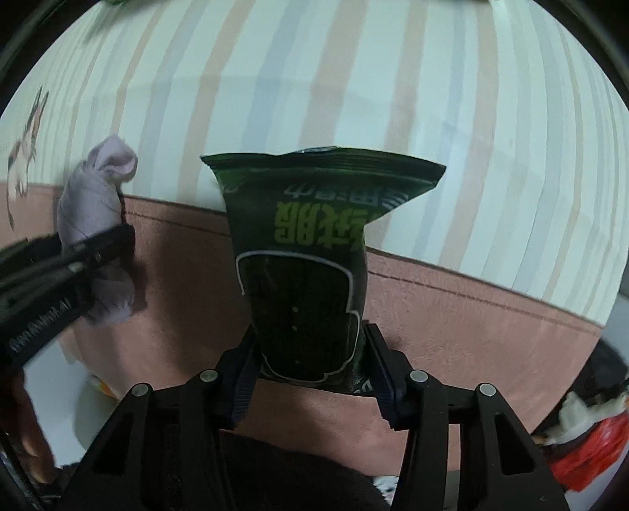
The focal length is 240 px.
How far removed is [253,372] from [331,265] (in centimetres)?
5.1

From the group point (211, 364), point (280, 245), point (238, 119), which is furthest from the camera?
point (211, 364)

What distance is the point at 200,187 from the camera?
10.4 cm

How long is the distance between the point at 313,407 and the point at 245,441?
0.279ft

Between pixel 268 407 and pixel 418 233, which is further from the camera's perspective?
pixel 268 407

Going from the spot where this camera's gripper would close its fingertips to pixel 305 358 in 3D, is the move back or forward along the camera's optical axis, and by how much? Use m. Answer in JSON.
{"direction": "back", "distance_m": 0.047}

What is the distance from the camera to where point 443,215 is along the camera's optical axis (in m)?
0.096

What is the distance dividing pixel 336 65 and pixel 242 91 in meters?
0.044

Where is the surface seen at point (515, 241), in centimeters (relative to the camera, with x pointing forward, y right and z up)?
(9.3, 10.5, 1.3)

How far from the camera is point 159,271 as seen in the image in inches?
4.82

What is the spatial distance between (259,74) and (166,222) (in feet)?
0.292

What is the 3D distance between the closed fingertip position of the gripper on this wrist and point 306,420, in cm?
7.4

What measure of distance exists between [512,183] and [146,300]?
8.77 inches

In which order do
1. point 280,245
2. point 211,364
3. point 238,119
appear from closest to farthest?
point 280,245, point 238,119, point 211,364

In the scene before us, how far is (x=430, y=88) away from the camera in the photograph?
0.077 m

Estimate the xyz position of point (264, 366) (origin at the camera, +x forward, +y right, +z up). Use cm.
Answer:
(9.1, -1.9, -4.0)

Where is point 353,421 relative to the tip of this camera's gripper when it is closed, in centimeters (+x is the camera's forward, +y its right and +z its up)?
(1.3, 2.7, -7.1)

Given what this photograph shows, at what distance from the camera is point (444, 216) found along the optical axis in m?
0.096

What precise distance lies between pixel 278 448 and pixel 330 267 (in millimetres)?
189

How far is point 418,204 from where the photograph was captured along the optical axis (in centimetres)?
9.6

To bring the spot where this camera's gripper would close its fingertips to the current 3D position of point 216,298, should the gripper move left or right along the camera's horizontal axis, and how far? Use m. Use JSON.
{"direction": "left", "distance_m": 0.053}

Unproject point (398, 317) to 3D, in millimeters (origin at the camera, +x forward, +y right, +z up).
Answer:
(114, 42, -25)

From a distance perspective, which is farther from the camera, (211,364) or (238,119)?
(211,364)

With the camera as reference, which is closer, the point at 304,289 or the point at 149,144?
the point at 304,289

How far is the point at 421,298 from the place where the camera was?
10.9 centimetres

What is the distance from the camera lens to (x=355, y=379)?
90mm

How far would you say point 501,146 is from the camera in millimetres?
80
